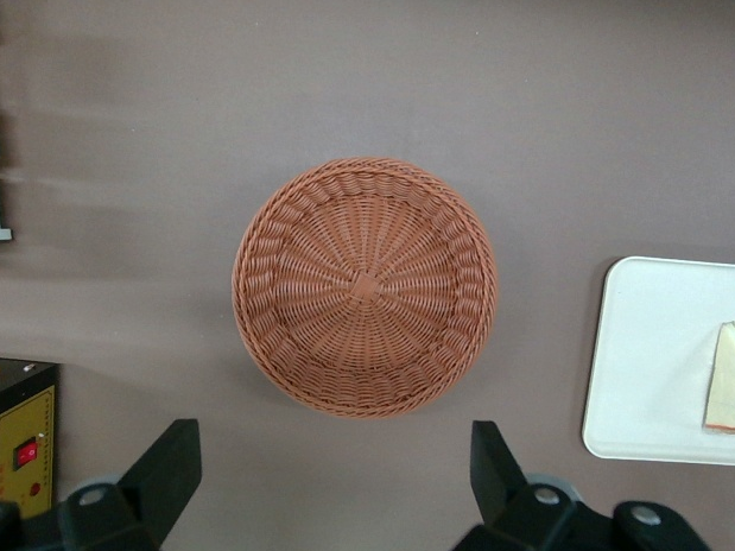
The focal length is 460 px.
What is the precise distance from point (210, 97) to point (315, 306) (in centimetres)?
27.1

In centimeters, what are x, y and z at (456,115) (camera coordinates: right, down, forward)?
(10.5, -18.8, 54.1)

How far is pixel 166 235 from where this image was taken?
55.2 cm

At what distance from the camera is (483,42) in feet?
1.75

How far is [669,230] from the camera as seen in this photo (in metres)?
0.56

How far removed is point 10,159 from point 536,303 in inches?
25.50

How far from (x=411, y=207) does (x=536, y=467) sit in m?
0.38

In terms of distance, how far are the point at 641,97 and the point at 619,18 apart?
9.5 centimetres

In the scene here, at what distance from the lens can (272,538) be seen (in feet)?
1.98

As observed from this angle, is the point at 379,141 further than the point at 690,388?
No

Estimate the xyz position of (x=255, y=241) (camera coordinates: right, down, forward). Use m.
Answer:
(-0.122, -0.037, 0.504)

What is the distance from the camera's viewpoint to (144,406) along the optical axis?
57.8 centimetres

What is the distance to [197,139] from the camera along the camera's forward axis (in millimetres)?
539

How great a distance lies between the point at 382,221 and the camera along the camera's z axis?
54.2cm

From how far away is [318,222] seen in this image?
54.1 centimetres

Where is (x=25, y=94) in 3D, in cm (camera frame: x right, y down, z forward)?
(-38.9, -20.6, 52.9)

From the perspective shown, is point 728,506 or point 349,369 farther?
point 728,506

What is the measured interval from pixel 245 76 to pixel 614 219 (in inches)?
18.63

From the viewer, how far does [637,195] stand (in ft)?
1.83

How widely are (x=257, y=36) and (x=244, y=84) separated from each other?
0.06 meters

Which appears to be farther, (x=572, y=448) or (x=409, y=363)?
(x=572, y=448)
